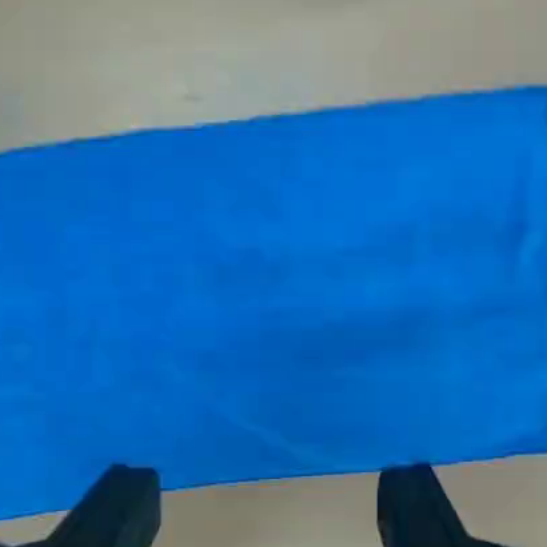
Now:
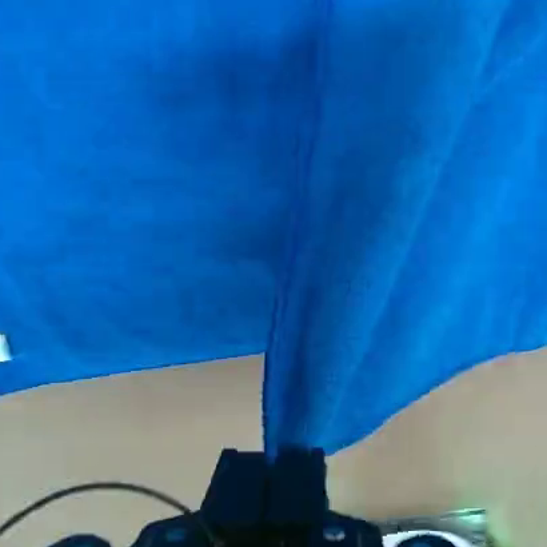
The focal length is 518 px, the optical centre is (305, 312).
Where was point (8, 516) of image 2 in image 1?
out of view
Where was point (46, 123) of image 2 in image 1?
out of view
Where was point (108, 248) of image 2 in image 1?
out of view
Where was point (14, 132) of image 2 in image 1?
out of view
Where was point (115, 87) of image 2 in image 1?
out of view
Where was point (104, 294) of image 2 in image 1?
out of view
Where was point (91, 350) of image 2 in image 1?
out of view
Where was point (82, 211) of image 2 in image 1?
out of view
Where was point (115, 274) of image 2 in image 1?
out of view
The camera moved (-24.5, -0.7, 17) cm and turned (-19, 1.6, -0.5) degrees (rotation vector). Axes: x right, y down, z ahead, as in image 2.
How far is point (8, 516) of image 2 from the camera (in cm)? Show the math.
Match in image 1: out of view, so can't triangulate
Depth ≈ 48.3 cm
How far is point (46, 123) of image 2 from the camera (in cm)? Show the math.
Match in image 1: out of view, so can't triangulate
Depth ≈ 28.1 cm
